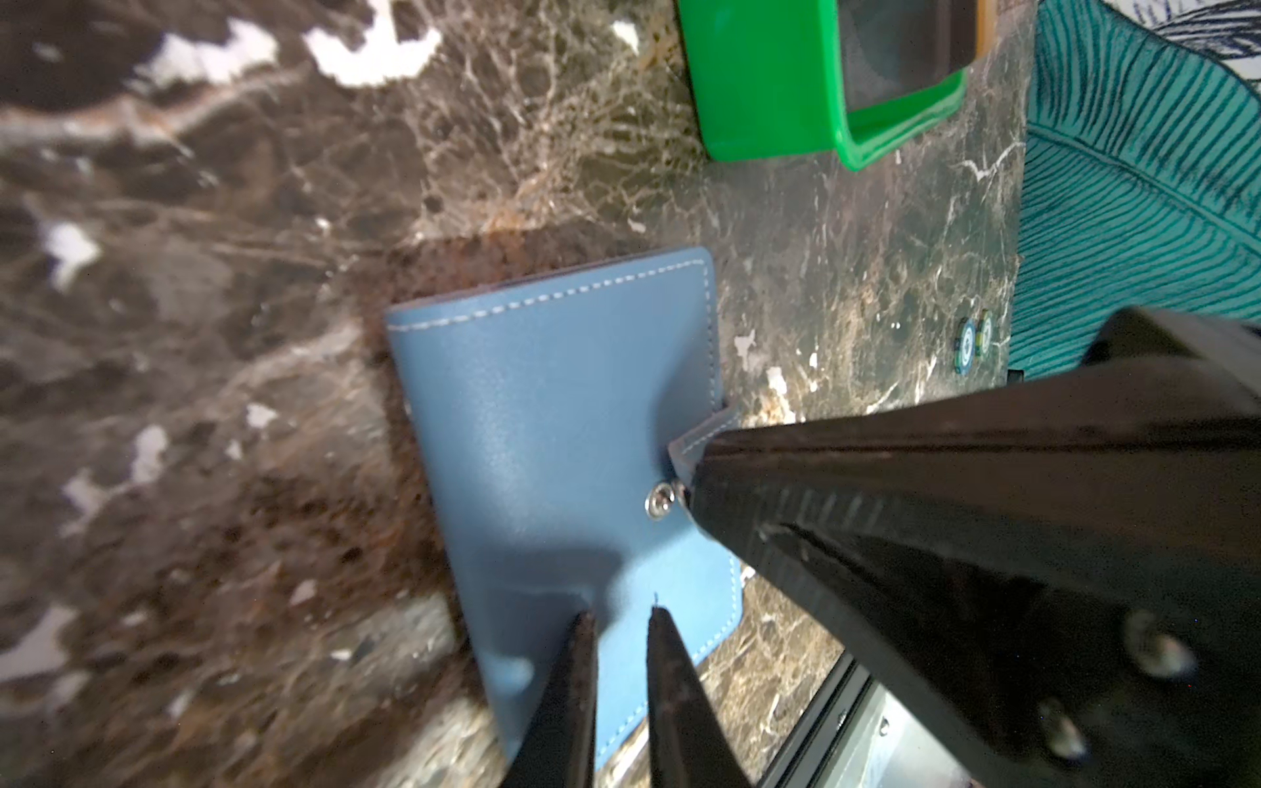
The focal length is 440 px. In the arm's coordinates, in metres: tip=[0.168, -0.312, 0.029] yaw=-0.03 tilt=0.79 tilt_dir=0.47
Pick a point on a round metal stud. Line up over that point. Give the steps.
Round metal stud: at (659, 502)
Going straight down, the gripper lands at: (600, 625)
Offset right in the image ≈ 0.015 m
Offset up in the image ≈ 0.023 m
Image right, in the arm's axes = (cos(yaw), sin(yaw)) = (cos(-0.03), sin(-0.03)) = (1.000, -0.030)
Image up, in the arm's axes = (-sin(yaw), cos(yaw)) = (0.030, 1.000)
Move = offset right × image right + offset up × image up = 0.015 × (1.000, -0.030) + 0.023 × (0.030, 1.000) = (0.016, 0.023) m
Goal = tip + move = (0.168, -0.312) + (0.016, 0.023) = (0.184, -0.289) m
Distance to move = √(0.016² + 0.023²) = 0.028 m
Already lined up (within 0.02 m)? 0.028 ≥ 0.02, so no
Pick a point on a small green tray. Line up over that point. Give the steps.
Small green tray: at (764, 50)
Going straight down, the gripper lands at: (600, 625)
Offset right in the image ≈ 0.035 m
Offset up in the image ≈ 0.117 m
Image right, in the arm's axes = (cos(yaw), sin(yaw)) = (cos(-0.03), sin(-0.03)) = (1.000, -0.030)
Image up, in the arm's axes = (-sin(yaw), cos(yaw)) = (0.030, 1.000)
Move = offset right × image right + offset up × image up = 0.035 × (1.000, -0.030) + 0.117 × (0.030, 1.000) = (0.039, 0.116) m
Goal = tip + move = (0.168, -0.312) + (0.039, 0.116) = (0.207, -0.196) m
Distance to move = √(0.039² + 0.116²) = 0.122 m
Already lined up (within 0.02 m)? 0.122 ≥ 0.02, so no
